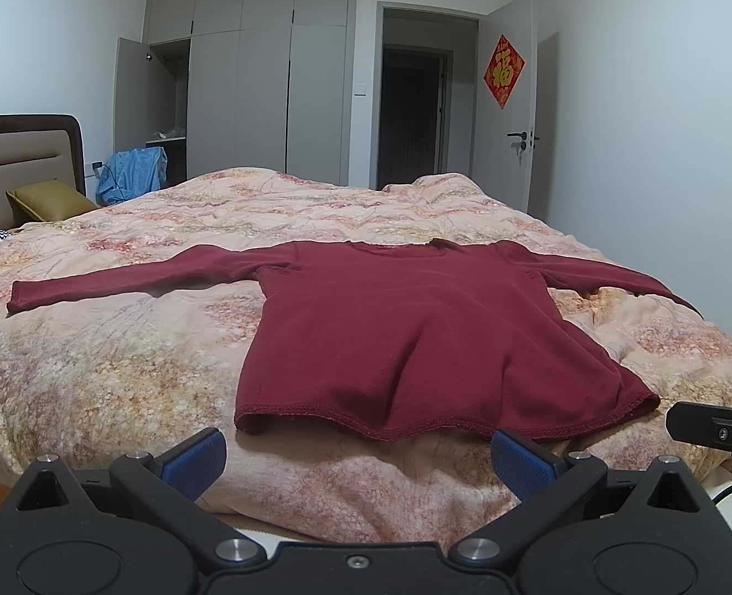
Question: Range to the bed at pixel (78, 370)? In centimetres, please. Don't use digits.
Answer: Thirty-one centimetres

Question: Estimate the camera's range to the spot at pixel (246, 387). In centimetres, please. Don't use digits.
Answer: Twenty-nine centimetres

Question: Please determine how far apart the bed at pixel (78, 370) and the spot at pixel (482, 56) are. In centimetres, please. Don't use digits.
Answer: Three hundred twenty-six centimetres

Question: hey which is further back, the spot at pixel (96, 167) or the spot at pixel (310, 106)
Answer: The spot at pixel (310, 106)

Question: Distance, the spot at pixel (287, 0) to the spot at pixel (310, 106)? In centimetres, please. Don't use digits.
Answer: Ninety-five centimetres

Question: From the camera's point of view, is the spot at pixel (482, 56) more than 400 centimetres away?
Answer: No

